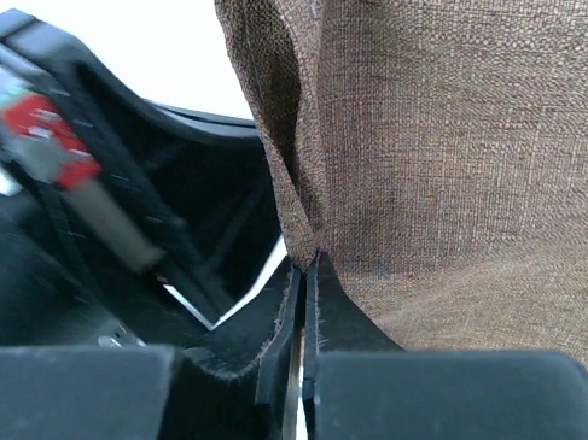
Q1. Which one's nearer, point 5,201 or point 453,152?
A1. point 5,201

Q2. How far is point 557,142 from where the picture was taken? Use cm. Number only.
A2. 16.8

Q3. Which is nearest the camera out of point 248,156 and point 446,265?
A3. point 248,156

Q4. How far away from the viewer does point 495,154 sit? Use cm. Number only.
A4. 17.7

Q5. how far away is point 248,156 from point 495,154
Use cm. Number only.
A5. 9.5

